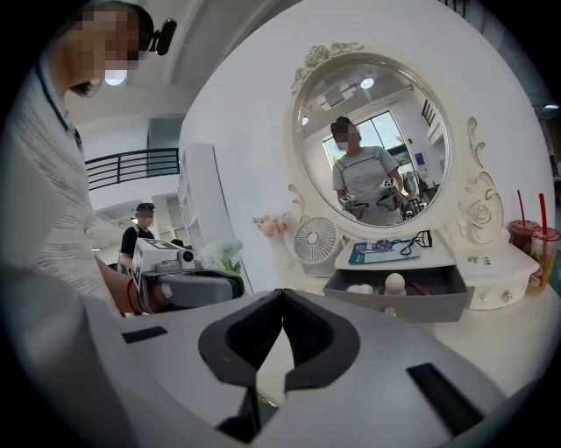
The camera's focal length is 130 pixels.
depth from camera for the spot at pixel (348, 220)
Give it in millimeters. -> 400 millimeters.
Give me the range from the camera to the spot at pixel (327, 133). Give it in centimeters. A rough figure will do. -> 41 centimeters.
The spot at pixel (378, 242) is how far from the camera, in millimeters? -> 301 millimeters.
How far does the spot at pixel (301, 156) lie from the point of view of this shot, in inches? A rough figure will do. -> 18 inches.
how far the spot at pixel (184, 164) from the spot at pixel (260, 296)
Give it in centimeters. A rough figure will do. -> 140 centimeters.
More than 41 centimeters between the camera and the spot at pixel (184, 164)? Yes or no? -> Yes.
